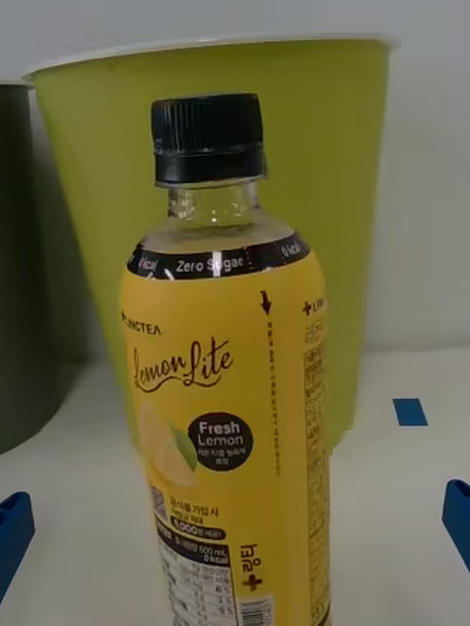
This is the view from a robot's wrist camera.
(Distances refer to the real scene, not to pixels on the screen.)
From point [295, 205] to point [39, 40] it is 25.8 centimetres.
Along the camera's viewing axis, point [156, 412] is 16.1 centimetres out.
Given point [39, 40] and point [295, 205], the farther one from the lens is point [39, 40].
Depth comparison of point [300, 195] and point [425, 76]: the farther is point [425, 76].
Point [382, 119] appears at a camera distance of 30.0 centimetres.
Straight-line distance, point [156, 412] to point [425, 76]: 34.6 centimetres.
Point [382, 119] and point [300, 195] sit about 7.3 centimetres from each other.
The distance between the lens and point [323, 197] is 27.6 centimetres.
